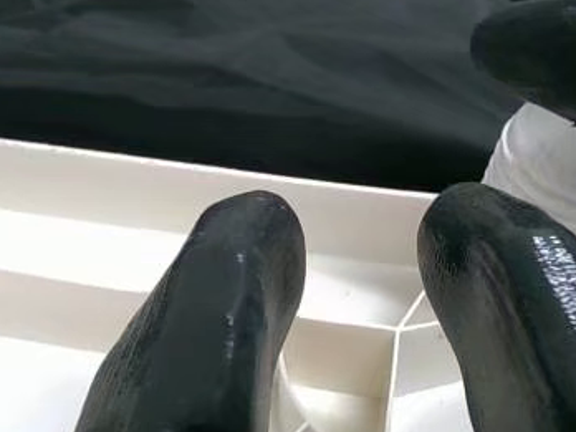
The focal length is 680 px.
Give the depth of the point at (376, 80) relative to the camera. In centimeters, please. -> Somewhere near 30 cm.
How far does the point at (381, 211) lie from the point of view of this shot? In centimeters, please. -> The point at (381, 211) sits about 22 cm away.
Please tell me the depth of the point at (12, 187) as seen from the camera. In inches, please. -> It's about 9 in away.
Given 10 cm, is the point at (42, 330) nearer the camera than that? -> no
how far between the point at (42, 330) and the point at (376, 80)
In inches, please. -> It's about 7 in.
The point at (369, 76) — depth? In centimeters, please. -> 30 cm, roughly.
